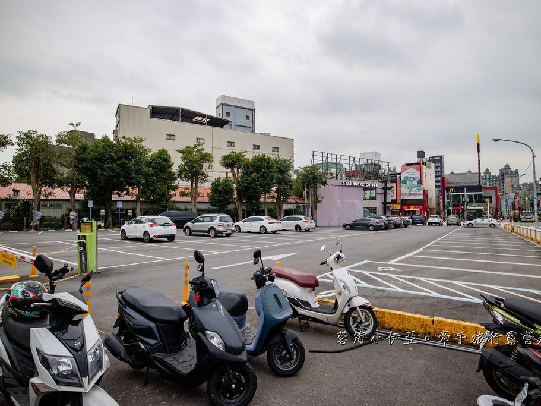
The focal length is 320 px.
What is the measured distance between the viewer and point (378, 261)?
1134 cm

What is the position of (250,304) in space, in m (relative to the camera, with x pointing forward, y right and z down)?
(6.09, -0.38, 1.93)

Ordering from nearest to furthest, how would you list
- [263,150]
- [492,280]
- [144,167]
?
[492,280] < [144,167] < [263,150]

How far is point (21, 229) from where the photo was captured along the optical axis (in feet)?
98.7

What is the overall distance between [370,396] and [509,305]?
1724mm

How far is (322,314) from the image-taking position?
4.72 meters

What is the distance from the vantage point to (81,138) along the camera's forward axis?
33515 millimetres

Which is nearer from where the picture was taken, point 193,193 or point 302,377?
point 302,377

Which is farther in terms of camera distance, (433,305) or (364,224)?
(364,224)

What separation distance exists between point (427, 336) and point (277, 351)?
94.1 inches

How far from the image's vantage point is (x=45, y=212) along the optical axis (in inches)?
1303

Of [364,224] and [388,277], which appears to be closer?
[388,277]

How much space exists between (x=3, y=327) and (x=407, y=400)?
3.90 m

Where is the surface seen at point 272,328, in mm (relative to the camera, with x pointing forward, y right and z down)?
(3615, 29, 1419)

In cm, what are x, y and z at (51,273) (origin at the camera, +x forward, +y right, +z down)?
(321, -215, 69)

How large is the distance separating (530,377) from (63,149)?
116 ft

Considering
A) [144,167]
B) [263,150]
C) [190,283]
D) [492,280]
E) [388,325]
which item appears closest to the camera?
[190,283]

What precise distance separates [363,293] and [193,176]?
99.0ft

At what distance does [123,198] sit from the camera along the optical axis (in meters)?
35.3

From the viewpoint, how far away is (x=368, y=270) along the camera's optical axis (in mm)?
9612

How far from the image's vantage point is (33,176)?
28057mm

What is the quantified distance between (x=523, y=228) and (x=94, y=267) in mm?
29939

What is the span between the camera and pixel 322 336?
4714mm
